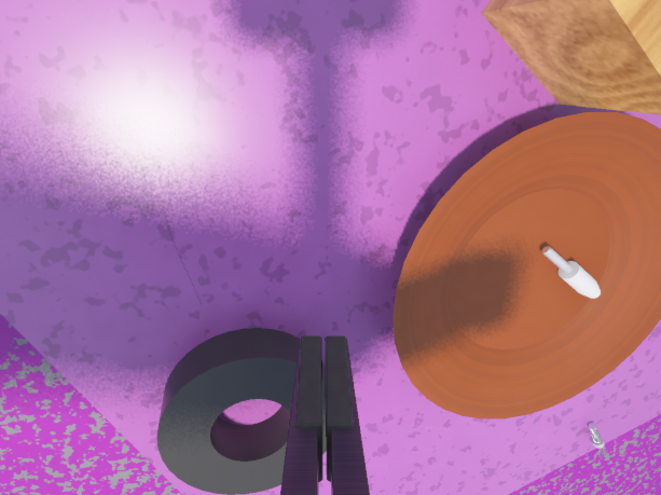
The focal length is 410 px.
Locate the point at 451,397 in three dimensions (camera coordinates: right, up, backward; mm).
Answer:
(54, -67, -186)

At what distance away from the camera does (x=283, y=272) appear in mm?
158

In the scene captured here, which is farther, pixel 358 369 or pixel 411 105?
pixel 358 369

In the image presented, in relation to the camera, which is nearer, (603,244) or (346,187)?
(346,187)

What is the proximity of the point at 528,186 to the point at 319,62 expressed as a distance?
0.303 ft

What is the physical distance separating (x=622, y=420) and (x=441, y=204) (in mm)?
211

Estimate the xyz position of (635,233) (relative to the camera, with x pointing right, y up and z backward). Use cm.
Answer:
(13.2, 0.6, -18.3)

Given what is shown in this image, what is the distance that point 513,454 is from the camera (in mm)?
240

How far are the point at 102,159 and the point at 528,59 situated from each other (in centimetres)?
14.5

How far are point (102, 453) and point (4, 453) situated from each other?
0.035 meters

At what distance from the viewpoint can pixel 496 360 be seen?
0.196 meters

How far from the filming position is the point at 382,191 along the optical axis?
15.5 centimetres

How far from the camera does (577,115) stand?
0.144 m

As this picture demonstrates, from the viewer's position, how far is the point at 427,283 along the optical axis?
162mm

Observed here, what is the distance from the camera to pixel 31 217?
0.129 metres

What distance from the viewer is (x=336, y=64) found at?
0.438ft
